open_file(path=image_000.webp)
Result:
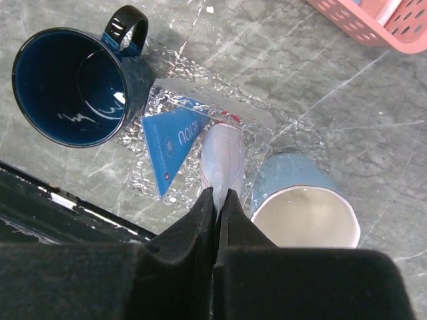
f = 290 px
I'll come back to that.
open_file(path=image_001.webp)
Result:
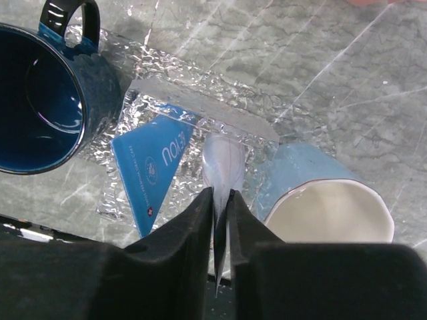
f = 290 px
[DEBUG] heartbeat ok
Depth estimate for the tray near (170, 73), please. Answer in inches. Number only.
10.0
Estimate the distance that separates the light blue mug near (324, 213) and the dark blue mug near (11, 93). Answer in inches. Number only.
10.4
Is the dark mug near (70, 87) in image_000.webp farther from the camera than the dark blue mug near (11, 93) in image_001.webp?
Yes
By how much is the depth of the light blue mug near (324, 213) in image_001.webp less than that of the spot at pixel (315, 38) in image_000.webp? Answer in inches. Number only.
1.7
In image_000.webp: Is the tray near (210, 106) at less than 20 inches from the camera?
Yes
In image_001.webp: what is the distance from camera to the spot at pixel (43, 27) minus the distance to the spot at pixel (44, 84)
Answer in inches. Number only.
-3.0
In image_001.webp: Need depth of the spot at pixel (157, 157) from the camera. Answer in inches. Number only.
5.8
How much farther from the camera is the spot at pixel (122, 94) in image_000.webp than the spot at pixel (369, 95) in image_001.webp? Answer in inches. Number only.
1.6
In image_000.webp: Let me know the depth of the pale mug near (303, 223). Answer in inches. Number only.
10.7
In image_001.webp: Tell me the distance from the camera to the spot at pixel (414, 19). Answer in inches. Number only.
9.3
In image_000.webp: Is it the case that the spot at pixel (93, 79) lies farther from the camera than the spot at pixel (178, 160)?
Yes
